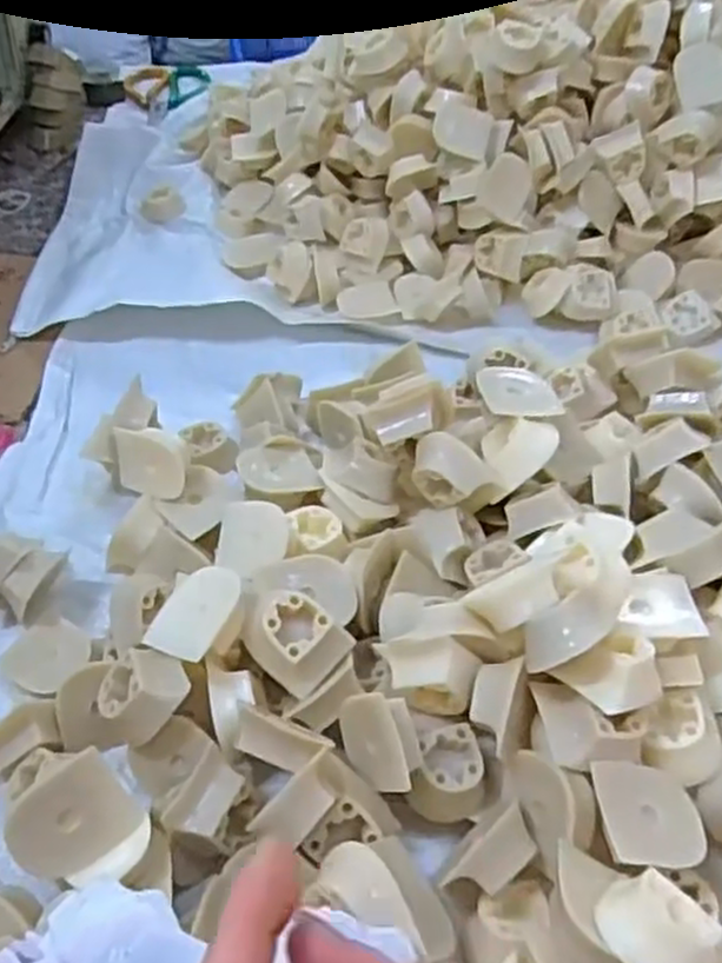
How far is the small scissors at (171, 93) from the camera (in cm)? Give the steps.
Edge pixels: (121, 84), (210, 84)
Real size across the line of sight ≈ 10.6 cm
Size in pixels = 210 - 121 = 89 px
Focal length ≈ 860 px
Depth = focal length * real size / size in pixels = 860 * 10.6 / 89 = 102.4 cm
